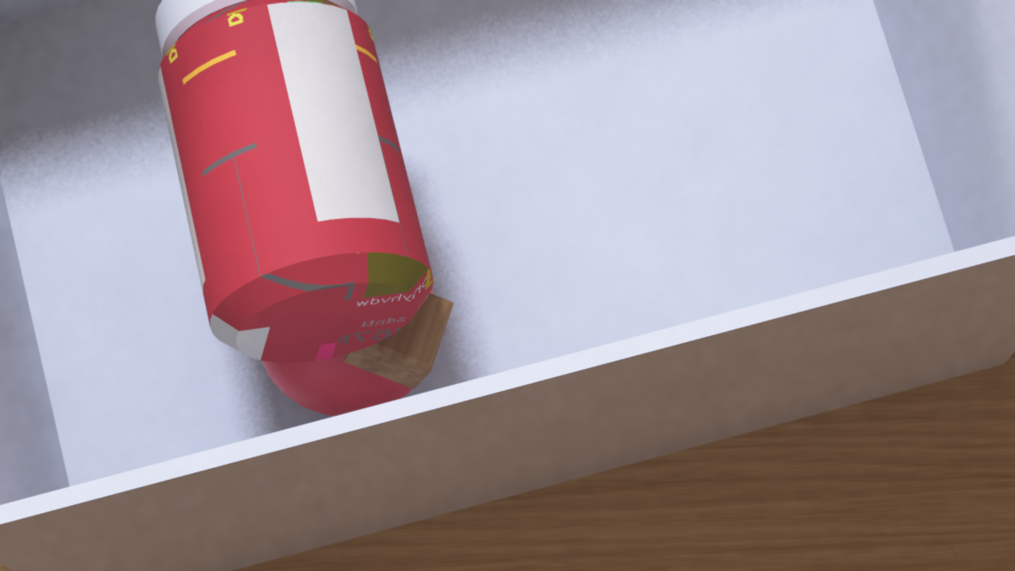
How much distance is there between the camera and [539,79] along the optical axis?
77.5 centimetres

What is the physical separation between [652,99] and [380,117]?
14.7cm

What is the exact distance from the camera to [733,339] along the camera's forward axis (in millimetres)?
596

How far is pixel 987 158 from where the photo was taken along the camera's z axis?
69.0 centimetres

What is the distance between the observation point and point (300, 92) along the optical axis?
2.093 ft

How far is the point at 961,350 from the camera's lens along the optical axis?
0.706 m

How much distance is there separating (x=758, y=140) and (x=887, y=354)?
116 millimetres

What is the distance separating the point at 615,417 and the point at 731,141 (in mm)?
144

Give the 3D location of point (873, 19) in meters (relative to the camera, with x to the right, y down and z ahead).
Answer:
(0.120, -0.088, 0.778)

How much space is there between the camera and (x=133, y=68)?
778 mm

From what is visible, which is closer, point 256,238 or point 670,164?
point 256,238

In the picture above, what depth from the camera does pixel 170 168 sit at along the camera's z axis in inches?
30.31

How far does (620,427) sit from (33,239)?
213 mm

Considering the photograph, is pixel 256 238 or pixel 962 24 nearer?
pixel 256 238

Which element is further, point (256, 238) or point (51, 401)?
point (51, 401)

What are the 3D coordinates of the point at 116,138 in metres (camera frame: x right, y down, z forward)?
(-0.128, -0.048, 0.773)

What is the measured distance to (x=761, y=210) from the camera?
0.763 m
